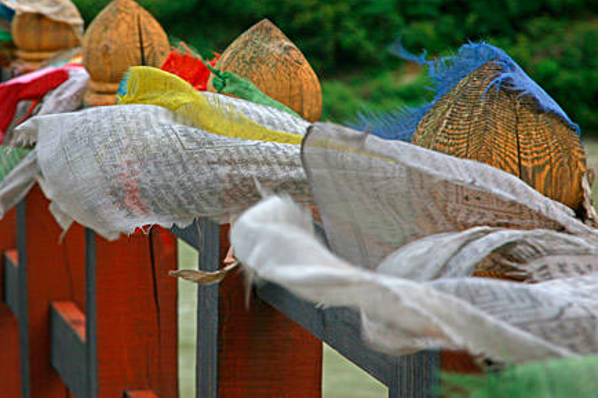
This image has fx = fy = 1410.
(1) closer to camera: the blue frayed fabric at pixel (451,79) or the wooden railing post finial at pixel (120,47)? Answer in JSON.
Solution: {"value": "blue frayed fabric"}
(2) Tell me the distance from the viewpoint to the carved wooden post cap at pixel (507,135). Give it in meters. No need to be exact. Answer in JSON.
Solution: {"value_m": 1.3}
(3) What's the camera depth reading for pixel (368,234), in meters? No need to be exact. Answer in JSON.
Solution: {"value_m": 1.2}
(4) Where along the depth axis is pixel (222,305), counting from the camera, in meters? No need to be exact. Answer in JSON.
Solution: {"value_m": 1.7}
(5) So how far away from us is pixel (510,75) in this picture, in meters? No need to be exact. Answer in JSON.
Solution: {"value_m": 1.3}
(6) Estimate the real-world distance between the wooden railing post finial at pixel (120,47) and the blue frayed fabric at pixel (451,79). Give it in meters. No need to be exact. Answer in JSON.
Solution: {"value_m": 0.8}
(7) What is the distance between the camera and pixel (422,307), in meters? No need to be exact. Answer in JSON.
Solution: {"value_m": 1.0}
